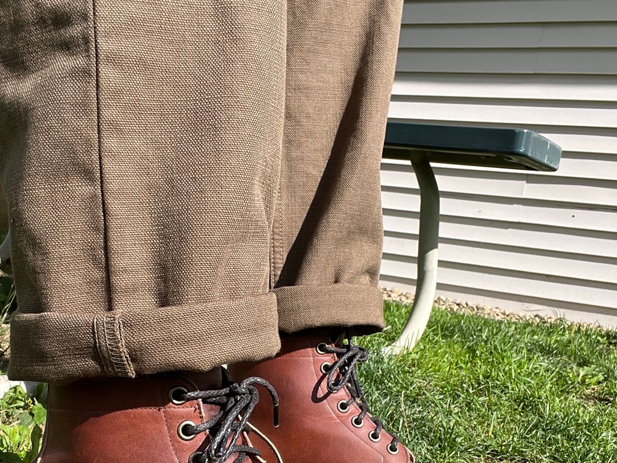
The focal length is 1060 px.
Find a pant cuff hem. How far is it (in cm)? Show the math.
Position in the image: (143, 340)
Edge pixels: (11, 351), (277, 327)
Apparent span = √((277 − 11)² + (351 − 327)²) = 267 px
Real span ≈ 15.2 cm
Depth = focal length × real span ÷ apparent span = 1060 × 15.2 ÷ 267 = 60.3 cm
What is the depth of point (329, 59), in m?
0.807
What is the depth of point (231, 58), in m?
0.595
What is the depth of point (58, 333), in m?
0.604
